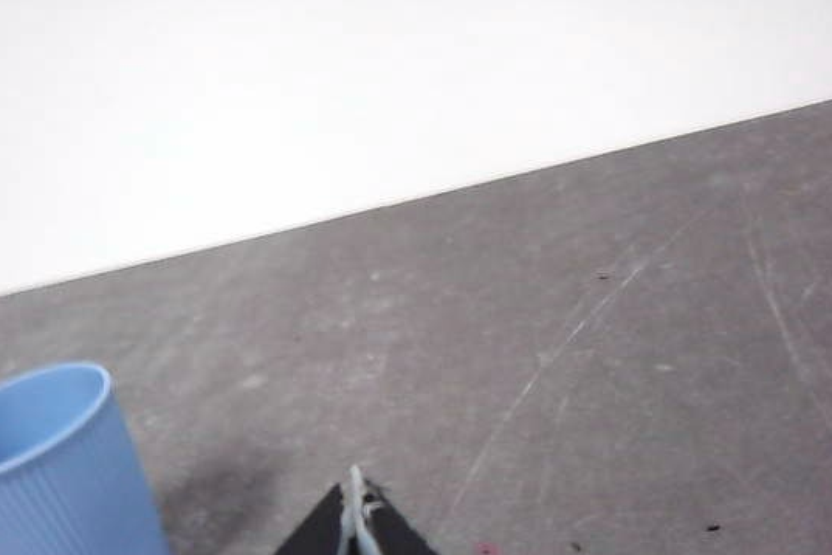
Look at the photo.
<question>I need to line up with the cup. How far sideways (centimetres)? A rough figure will do. Tell me briefly.</question>
<answer>Approximately 12 centimeters left.</answer>
<question>How far past the fingertips, in the pointing direction, is the cup (centimetres)? A rough figure will do. Tell me briefly.</question>
<answer>11 centimeters more.</answer>
